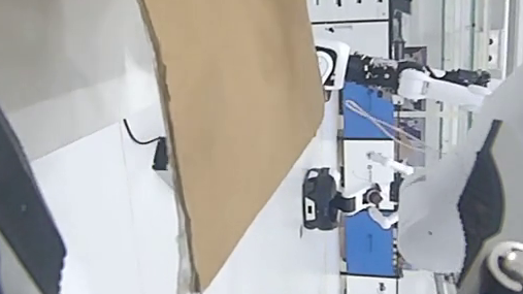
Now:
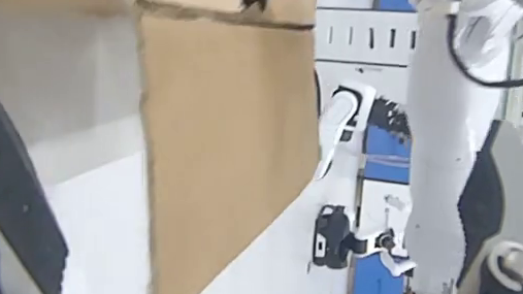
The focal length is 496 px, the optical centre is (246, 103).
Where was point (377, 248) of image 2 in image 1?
[365, 204]
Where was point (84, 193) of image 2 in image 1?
[67, 185]
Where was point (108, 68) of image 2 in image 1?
[79, 26]
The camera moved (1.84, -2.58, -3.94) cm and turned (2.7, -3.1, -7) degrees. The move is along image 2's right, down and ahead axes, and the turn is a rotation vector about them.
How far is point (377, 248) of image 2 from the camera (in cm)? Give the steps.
Same point in image 1: (365, 204)
Lens distortion: small
With the camera's turn undone = (365, 204) rotated by (-2.7, 3.1, 7) degrees = (380, 246)
Disparity in x = 380 - 377 = 3 px, too small to triangulate
Estimated depth: about 549.7 cm
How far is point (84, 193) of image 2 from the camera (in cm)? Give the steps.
Same point in image 1: (67, 185)
Lens distortion: small
With the camera's turn undone = (67, 185) rotated by (-2.7, 3.1, 7) degrees = (86, 187)
Disparity in y = 187 - 193 = -6 px, too small to triangulate
Estimated depth: about 151.5 cm
